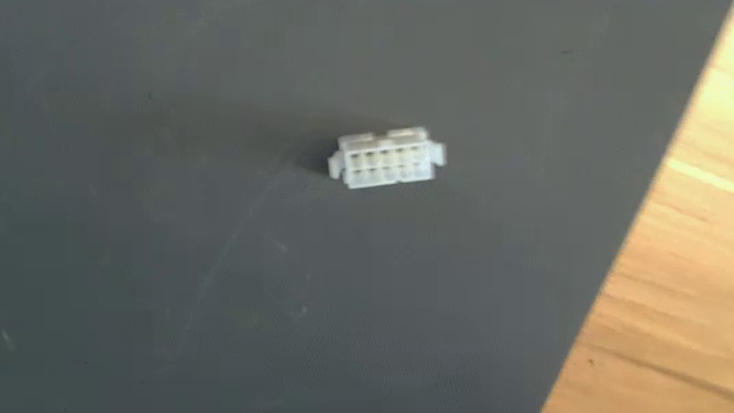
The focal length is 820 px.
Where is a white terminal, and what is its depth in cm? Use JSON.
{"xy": [386, 161], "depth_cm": 21.7}
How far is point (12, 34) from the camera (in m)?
0.227
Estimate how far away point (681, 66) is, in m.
0.231
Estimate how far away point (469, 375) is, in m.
0.261
